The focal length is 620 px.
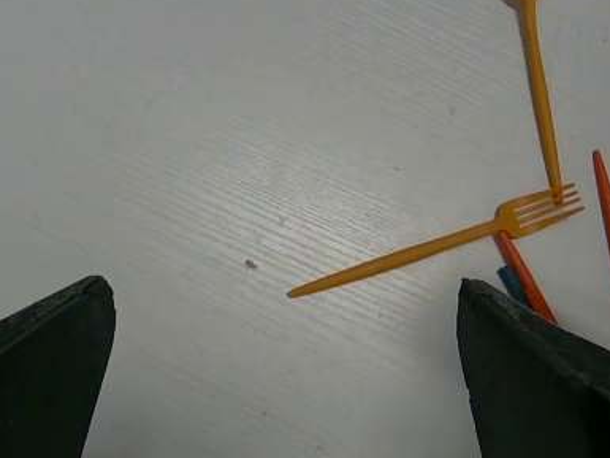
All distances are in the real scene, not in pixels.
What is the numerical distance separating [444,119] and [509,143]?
0.140 feet

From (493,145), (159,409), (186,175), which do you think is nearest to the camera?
(159,409)

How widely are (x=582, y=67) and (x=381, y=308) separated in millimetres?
203

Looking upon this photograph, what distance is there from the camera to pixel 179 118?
1.142 ft

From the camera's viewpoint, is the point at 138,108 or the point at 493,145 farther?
the point at 493,145

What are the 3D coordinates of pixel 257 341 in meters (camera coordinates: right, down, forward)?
(-0.025, 0.060, 0.334)

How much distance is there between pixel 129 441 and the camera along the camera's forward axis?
317mm

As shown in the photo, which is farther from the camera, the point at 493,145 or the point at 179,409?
the point at 493,145

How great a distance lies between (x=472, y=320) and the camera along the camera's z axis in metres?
0.135

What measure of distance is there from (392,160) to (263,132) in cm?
7.6

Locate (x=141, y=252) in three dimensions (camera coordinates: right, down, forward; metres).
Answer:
(-0.087, 0.013, 0.333)

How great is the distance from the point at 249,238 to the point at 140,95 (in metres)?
0.101

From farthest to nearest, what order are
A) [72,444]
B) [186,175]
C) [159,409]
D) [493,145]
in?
[493,145] → [186,175] → [159,409] → [72,444]

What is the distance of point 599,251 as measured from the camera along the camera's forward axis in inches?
14.64

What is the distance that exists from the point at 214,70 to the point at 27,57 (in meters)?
0.103

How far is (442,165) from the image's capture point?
366 mm

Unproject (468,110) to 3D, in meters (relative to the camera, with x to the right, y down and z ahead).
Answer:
(0.099, -0.072, 0.374)

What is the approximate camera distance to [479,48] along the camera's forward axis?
1.255ft

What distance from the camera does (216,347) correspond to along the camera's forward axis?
33.0 cm

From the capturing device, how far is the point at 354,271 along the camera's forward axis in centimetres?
34.6

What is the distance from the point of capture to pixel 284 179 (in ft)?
1.151

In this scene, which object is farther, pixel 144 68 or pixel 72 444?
pixel 144 68
